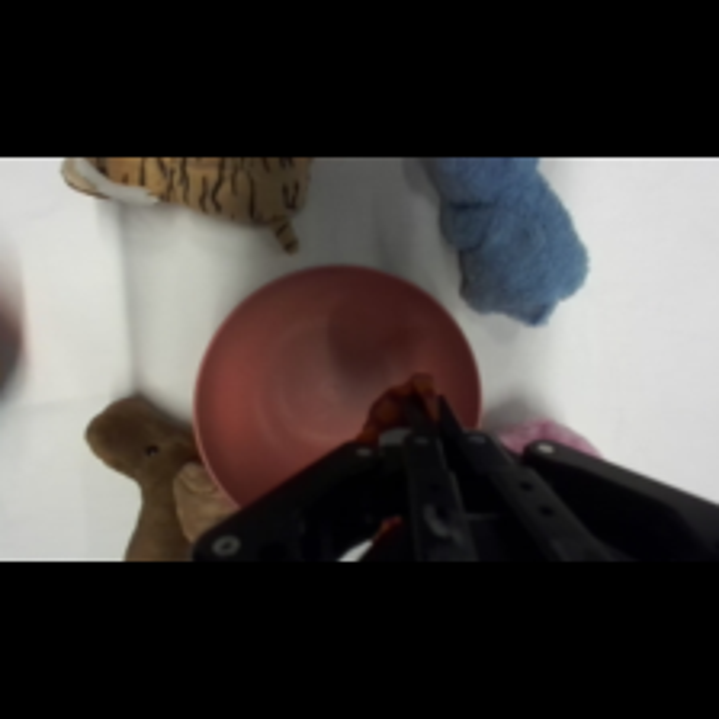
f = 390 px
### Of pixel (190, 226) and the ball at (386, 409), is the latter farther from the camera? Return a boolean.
False

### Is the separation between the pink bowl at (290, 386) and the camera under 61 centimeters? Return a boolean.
True

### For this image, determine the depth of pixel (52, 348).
Roughly 26.8 centimeters from the viewpoint.

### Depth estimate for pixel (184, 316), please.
27.4 centimeters or so.

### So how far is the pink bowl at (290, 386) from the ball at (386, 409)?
Approximately 15.2 centimeters.

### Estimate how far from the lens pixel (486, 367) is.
It's 30.8 centimeters away.

